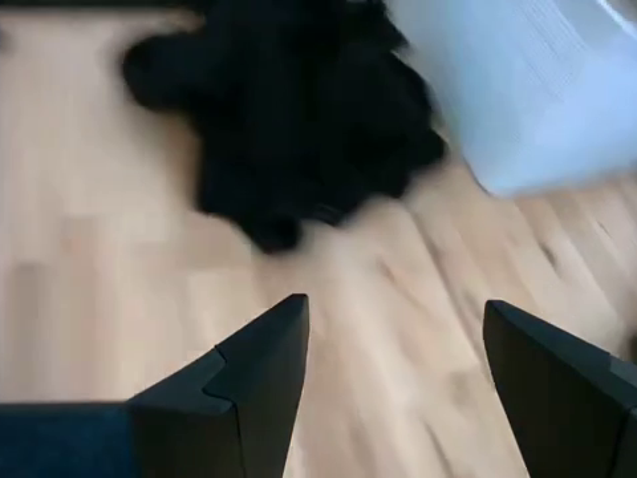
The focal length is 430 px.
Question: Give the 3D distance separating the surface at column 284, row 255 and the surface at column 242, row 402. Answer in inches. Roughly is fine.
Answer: 13 inches

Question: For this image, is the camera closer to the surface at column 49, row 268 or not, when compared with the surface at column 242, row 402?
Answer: No

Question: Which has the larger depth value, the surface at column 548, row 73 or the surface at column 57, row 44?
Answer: The surface at column 57, row 44

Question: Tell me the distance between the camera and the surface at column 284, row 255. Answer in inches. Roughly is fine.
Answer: 16 inches

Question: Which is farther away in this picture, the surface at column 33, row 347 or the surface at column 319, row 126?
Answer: The surface at column 319, row 126

